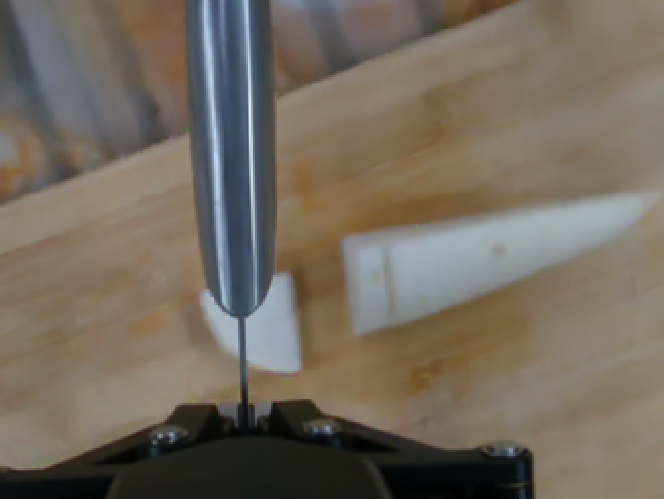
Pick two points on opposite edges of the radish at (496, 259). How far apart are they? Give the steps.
Real size: about 10.3 cm
Edges: (346, 286), (608, 240)
Apparent size = sqrt((608 - 346)^2 + (286 - 240)^2) = 266 px
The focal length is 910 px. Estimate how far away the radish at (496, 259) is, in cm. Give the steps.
Distance = focal length * real size / apparent size = 910 * 10.3 / 266 = 35.2 cm
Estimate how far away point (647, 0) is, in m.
0.34
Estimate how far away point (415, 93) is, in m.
0.35
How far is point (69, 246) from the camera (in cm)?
35.9
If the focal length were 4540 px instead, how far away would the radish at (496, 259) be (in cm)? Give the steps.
Distance = focal length * real size / apparent size = 4540 * 10.3 / 266 = 175.8 cm
